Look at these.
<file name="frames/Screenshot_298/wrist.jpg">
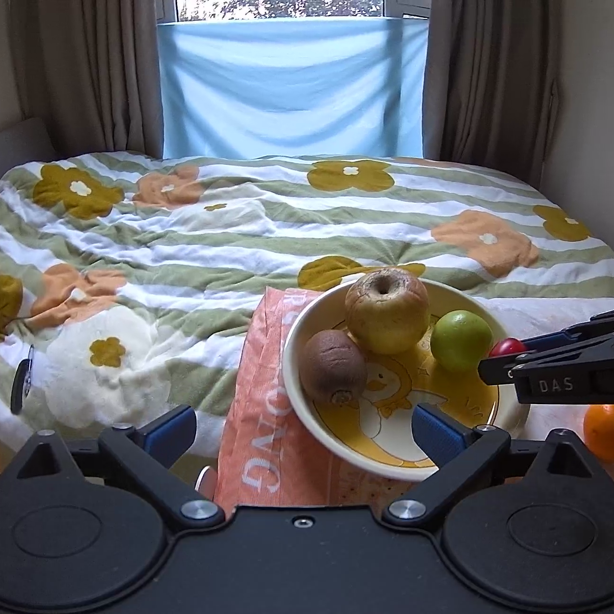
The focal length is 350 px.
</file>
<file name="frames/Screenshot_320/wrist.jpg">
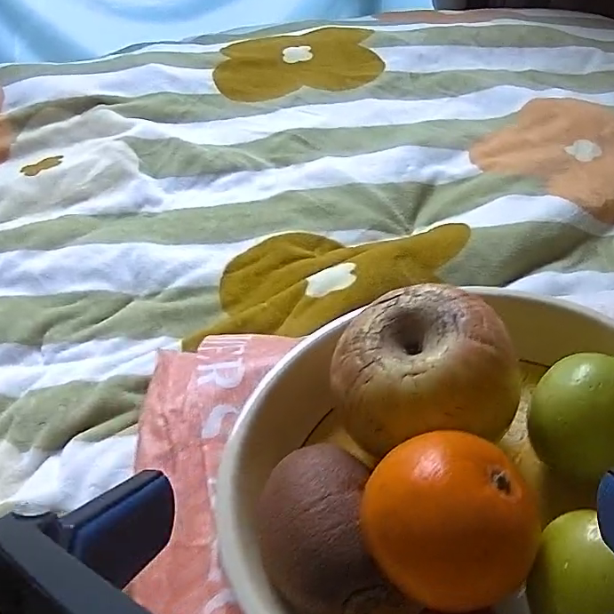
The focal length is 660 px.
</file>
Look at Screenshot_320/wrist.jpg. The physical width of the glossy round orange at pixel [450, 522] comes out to 5.1 cm.
